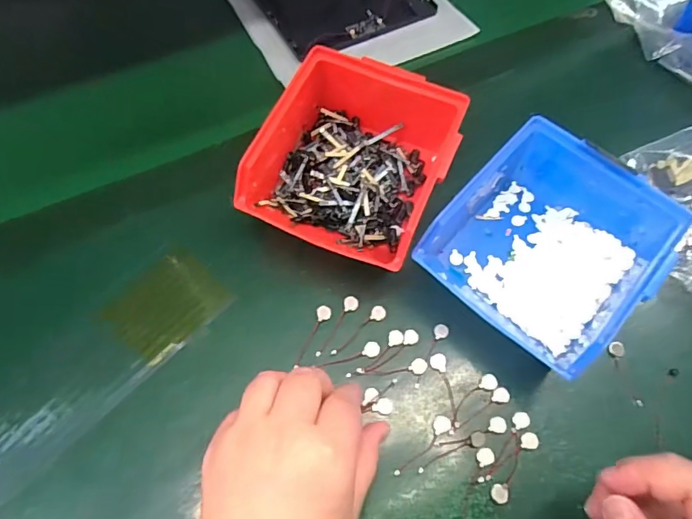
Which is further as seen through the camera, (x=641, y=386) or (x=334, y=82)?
(x=334, y=82)

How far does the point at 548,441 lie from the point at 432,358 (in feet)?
0.284

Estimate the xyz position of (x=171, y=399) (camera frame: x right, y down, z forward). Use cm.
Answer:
(-11.0, 8.8, 30.5)

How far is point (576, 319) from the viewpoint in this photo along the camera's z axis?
0.322m

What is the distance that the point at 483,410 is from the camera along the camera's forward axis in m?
0.302

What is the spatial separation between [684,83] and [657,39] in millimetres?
48

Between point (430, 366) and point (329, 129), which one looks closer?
point (430, 366)

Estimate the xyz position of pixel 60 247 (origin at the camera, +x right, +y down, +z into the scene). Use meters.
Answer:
(-0.205, -0.009, 0.350)

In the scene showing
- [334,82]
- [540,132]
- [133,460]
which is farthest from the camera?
[334,82]

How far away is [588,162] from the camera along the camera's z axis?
0.318 metres

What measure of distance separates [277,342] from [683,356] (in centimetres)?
27.4

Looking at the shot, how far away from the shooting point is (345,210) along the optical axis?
34.7 cm

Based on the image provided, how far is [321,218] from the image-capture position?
13.72 inches

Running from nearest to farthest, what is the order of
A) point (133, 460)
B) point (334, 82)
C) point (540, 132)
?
point (133, 460)
point (540, 132)
point (334, 82)

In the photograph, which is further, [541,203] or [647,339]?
[541,203]

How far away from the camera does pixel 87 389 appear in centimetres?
30.7

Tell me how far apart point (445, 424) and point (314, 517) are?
111 millimetres

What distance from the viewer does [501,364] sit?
0.314m

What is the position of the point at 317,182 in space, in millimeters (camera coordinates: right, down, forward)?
(-22, -58, 361)

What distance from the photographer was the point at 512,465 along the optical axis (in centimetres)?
29.1

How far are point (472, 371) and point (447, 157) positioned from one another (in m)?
0.140

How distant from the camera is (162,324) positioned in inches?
12.96

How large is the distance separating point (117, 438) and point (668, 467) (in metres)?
0.292
